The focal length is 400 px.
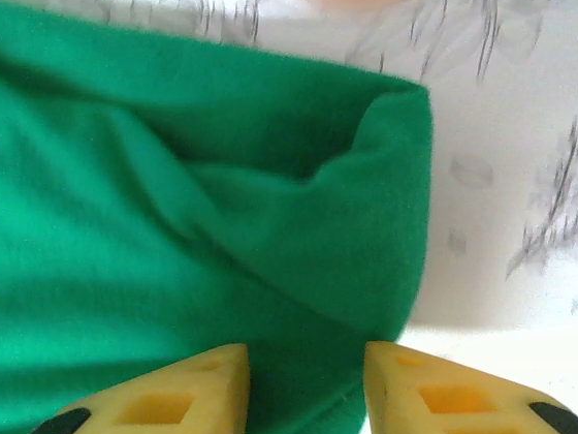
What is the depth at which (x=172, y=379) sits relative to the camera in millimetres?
75

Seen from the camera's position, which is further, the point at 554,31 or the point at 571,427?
the point at 554,31

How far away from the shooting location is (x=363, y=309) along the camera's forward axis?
91 mm

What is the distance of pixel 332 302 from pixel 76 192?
6.4cm

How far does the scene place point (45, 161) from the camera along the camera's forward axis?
93 mm

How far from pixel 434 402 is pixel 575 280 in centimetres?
5.2

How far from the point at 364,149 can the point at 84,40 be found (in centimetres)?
6.8

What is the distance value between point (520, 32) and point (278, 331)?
85 mm

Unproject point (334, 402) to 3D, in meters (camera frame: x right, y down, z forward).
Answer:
(0.011, 0.044, 0.095)

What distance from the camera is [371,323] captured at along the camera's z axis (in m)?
0.092

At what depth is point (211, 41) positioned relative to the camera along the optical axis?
94 mm

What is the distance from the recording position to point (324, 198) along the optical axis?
0.087 meters

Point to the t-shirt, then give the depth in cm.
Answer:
(177, 219), 9.2 cm

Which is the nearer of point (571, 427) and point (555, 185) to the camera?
point (571, 427)

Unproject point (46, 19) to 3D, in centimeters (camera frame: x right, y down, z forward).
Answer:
(-5.6, -4.5, 9.2)

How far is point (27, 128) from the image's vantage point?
0.092 metres

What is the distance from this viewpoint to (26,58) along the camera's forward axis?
9.3cm

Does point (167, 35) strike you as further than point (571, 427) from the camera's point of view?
Yes
